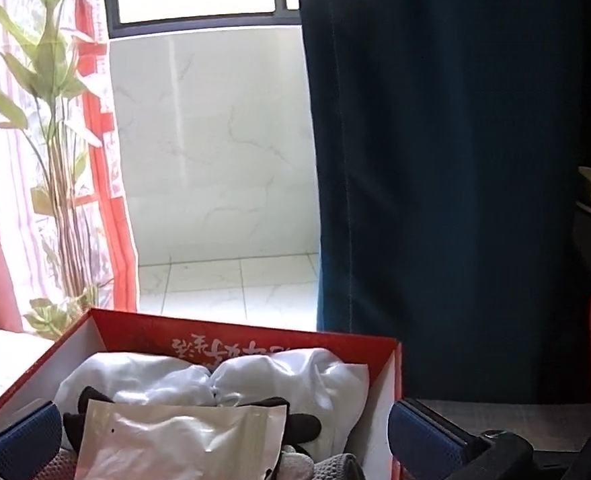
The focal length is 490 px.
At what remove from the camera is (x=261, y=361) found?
39.4 cm

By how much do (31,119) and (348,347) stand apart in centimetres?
69.9

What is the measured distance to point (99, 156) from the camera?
1.011 m

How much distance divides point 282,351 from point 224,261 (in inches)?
70.16

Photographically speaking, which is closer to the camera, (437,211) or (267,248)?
(437,211)

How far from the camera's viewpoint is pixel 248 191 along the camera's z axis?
7.059ft

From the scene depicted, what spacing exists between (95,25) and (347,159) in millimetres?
744

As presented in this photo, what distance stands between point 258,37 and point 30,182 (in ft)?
4.576

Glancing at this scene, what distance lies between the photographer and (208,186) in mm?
2125

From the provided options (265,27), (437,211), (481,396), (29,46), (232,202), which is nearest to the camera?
(437,211)

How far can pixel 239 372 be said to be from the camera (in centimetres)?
39.8

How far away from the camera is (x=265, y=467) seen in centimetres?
29.9

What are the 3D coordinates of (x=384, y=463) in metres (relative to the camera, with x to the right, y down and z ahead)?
(0.064, 0.148, 0.312)

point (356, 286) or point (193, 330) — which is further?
point (356, 286)

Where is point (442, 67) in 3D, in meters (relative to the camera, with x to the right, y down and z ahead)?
(0.139, -0.160, 0.435)

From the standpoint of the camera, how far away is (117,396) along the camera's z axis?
1.256 ft

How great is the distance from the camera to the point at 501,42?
0.397 m

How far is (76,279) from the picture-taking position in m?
0.962

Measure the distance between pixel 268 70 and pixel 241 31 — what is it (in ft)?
0.647

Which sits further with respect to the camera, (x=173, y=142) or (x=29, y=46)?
(x=173, y=142)

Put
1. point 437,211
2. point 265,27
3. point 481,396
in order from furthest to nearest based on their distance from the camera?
point 265,27 > point 481,396 > point 437,211

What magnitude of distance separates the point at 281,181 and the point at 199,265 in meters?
0.514

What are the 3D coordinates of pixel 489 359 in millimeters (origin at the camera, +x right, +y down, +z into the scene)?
(225, 130, 532)
